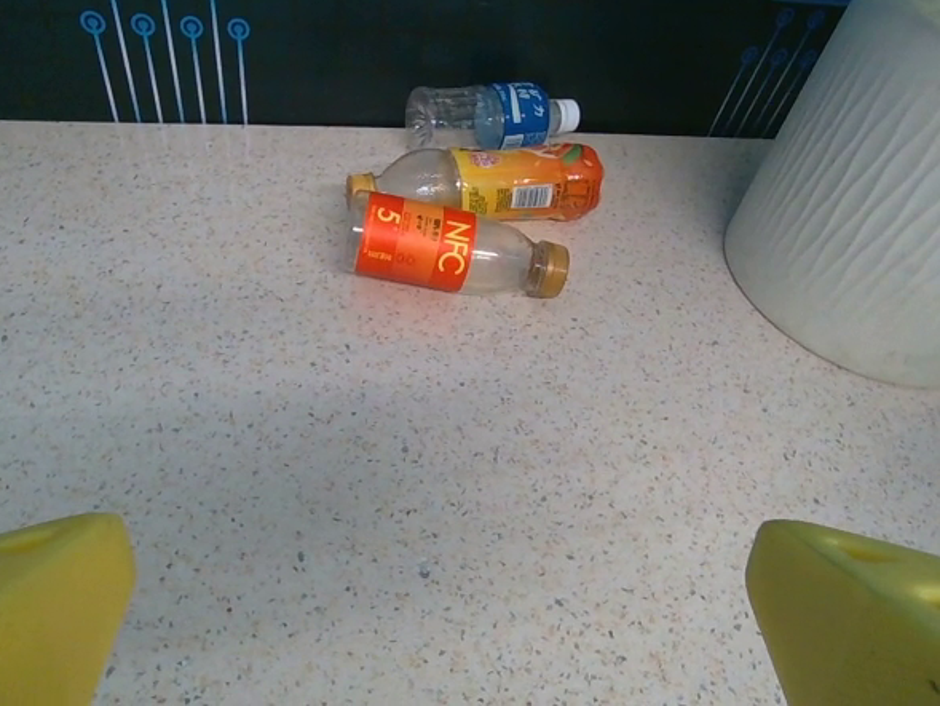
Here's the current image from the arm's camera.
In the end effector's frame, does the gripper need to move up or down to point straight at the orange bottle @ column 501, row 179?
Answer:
down
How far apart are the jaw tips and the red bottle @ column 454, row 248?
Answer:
337 millimetres
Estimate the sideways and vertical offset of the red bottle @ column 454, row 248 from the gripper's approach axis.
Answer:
right: 9 millimetres and down: 74 millimetres
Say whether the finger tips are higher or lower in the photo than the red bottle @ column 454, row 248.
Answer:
lower
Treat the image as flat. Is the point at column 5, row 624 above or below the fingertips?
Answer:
below
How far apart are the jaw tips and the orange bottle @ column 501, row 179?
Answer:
412 millimetres
